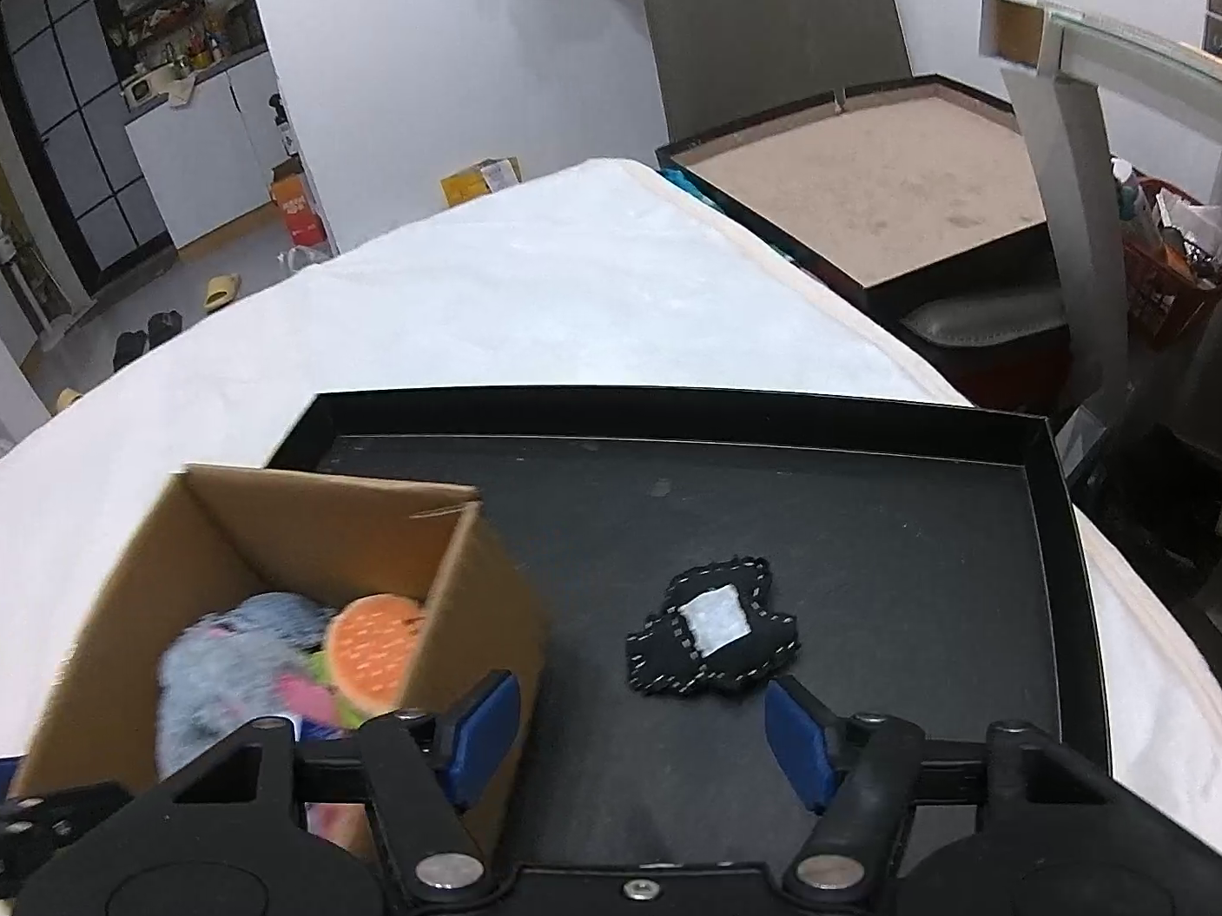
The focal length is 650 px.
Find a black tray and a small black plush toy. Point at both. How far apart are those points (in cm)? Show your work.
Black tray: pixel (916, 534), depth ≈ 26.4 cm
Small black plush toy: pixel (713, 636), depth ≈ 23.0 cm
Gap across the image ≈ 10.1 cm
Depth gap = 26.4 − 23.0 = 3.4 cm
Straight-line distance = √(gap across the image² + depth gap²) = √(10.1² + 3.4²) = 10.7 cm
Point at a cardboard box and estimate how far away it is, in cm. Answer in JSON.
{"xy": [221, 538], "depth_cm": 23.7}
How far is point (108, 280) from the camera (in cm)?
220.9
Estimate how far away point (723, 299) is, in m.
0.397
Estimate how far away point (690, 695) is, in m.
0.237
